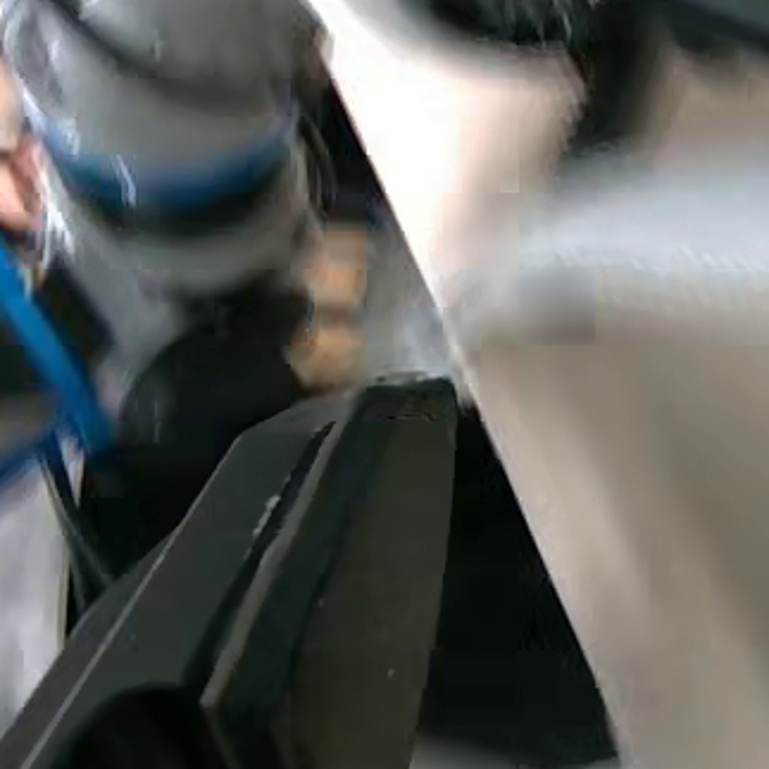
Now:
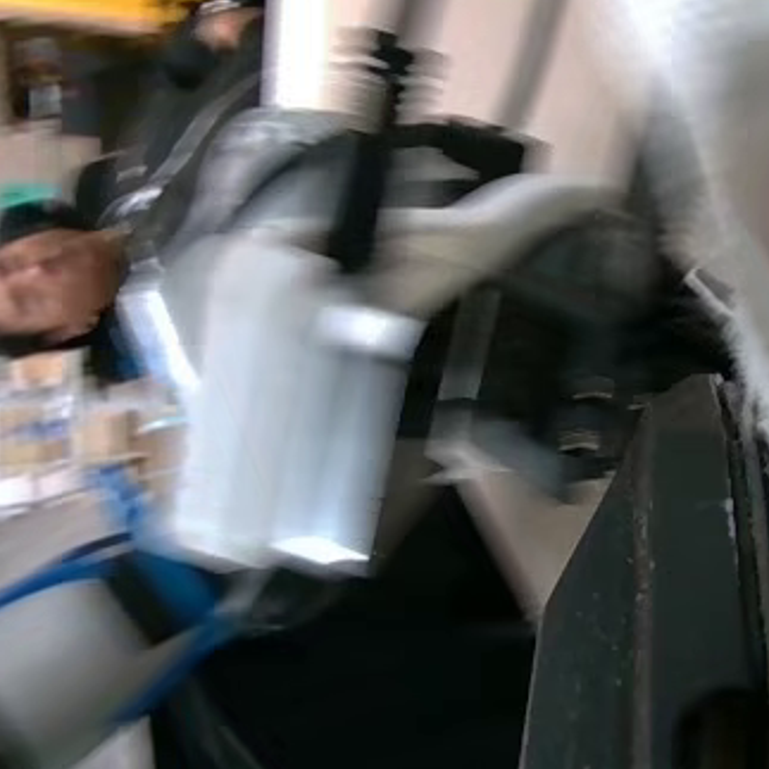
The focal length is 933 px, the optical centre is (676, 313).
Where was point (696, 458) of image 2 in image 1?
on the gripper
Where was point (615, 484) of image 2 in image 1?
on the gripper
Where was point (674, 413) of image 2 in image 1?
on the gripper
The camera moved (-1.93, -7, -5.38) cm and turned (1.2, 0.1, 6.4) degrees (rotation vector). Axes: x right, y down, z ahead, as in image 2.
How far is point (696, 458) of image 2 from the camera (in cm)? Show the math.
Same point in image 1: it moves with the camera, so can't triangulate
Estimated depth ≈ 7.0 cm
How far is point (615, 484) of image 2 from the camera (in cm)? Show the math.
Same point in image 1: it moves with the camera, so can't triangulate
Estimated depth ≈ 7.0 cm
